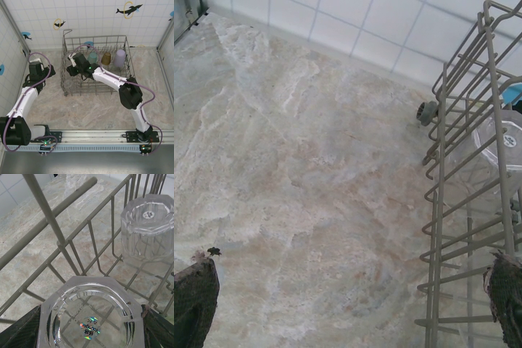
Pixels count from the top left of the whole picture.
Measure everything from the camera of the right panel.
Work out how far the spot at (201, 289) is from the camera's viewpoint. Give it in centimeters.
About 8.5 centimeters from the camera.

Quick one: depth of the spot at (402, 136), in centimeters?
40.0 centimeters from the camera.

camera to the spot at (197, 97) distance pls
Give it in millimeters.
I'd say 348 millimeters.

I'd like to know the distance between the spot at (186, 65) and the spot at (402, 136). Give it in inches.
11.8 inches or so.

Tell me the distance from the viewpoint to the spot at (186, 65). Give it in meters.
About 0.367 meters.

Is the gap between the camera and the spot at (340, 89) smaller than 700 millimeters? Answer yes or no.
Yes.

